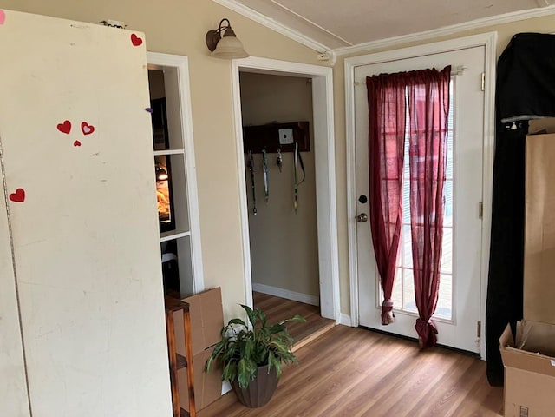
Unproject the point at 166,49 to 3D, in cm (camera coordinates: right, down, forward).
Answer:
(-57, -82, 238)

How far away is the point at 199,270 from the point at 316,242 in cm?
162

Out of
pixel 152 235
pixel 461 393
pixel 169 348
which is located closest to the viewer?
pixel 152 235

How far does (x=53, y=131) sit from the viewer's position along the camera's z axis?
141cm

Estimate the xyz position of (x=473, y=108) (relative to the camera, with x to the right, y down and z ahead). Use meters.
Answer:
(1.21, -0.62, 2.85)

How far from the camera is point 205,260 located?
2664mm

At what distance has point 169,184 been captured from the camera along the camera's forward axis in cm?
267

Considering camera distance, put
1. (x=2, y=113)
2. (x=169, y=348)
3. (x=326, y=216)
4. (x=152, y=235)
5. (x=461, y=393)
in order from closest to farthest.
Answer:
(x=2, y=113)
(x=152, y=235)
(x=169, y=348)
(x=461, y=393)
(x=326, y=216)

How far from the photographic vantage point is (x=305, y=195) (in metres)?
4.03

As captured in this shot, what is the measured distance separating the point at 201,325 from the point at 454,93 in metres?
2.10

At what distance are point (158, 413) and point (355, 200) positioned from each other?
218 centimetres

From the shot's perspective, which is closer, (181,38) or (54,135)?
(54,135)

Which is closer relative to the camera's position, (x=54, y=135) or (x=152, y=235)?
(x=54, y=135)

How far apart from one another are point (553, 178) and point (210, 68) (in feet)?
6.38

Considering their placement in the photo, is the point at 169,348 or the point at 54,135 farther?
the point at 169,348

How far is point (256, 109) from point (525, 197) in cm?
250

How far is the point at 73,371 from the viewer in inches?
59.5

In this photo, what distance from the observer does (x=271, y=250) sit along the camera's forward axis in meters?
4.41

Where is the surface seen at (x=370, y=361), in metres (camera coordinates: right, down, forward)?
(0.63, 1.04, 3.12)

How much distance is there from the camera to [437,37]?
9.66ft

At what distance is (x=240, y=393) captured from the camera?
104 inches

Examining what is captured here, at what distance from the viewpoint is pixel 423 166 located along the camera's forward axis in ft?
9.97

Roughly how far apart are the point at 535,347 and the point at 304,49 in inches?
92.8
